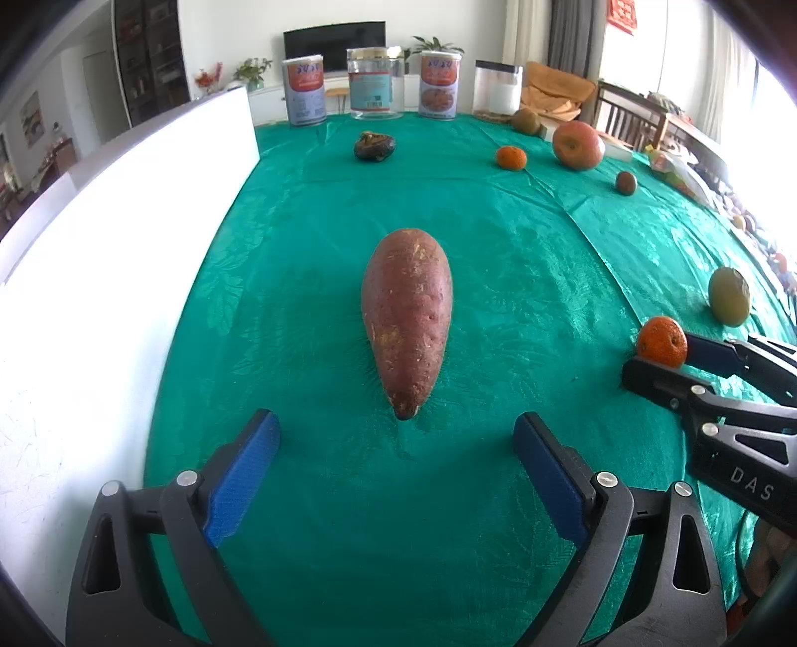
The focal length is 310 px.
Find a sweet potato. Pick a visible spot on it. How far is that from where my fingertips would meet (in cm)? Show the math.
Where the fingertips would meet: at (394, 408), depth ≈ 13.1 cm
Sweet potato: at (407, 318), depth ≈ 10.9 cm
Forward = object depth - fingertip depth = 10.9 - 13.1 = -2.2 cm
Right of the fingertips ≈ 0.5 cm
Down from the fingertips ≈ -3.8 cm
Total distance = √(forward² + right² + down²) = √((-2.2)² + 0.5² + (-3.8)²) = 4.4 cm
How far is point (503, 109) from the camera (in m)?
0.40
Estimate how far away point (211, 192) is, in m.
0.19
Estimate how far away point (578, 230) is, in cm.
20.8
